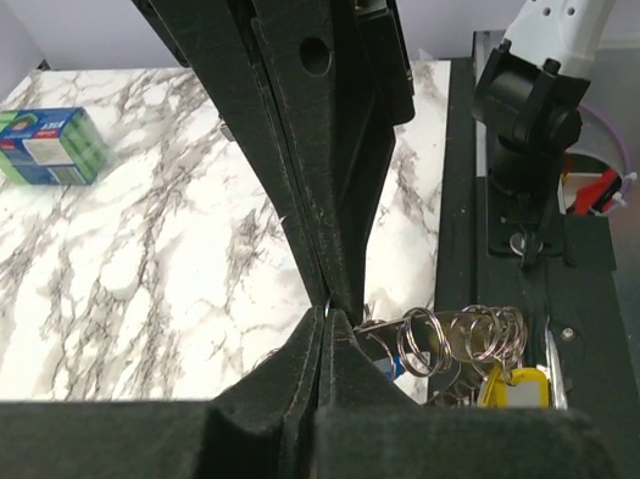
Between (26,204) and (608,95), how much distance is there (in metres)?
0.741

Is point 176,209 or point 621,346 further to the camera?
point 176,209

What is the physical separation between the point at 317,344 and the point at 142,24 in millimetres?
824

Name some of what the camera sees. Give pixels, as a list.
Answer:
- yellow tag [513, 389]

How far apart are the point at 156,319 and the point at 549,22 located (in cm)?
43.4

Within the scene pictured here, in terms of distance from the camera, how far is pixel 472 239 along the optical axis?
1.564 ft

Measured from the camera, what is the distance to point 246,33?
12.7 centimetres

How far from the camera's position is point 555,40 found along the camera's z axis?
1.195ft

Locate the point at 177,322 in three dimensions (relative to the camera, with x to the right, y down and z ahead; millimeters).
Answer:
(-138, 81, 468)

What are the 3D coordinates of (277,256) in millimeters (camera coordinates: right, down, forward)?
(-44, 18, 499)

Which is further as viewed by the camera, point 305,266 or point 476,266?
point 476,266

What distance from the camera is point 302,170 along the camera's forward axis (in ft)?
0.453

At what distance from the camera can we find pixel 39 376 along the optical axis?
45.5 cm

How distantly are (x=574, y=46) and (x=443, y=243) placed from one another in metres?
0.206

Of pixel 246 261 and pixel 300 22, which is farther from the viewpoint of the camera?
pixel 246 261

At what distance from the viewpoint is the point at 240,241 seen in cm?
52.2

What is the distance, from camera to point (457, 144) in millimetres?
564

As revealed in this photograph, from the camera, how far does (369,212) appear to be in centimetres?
17.3
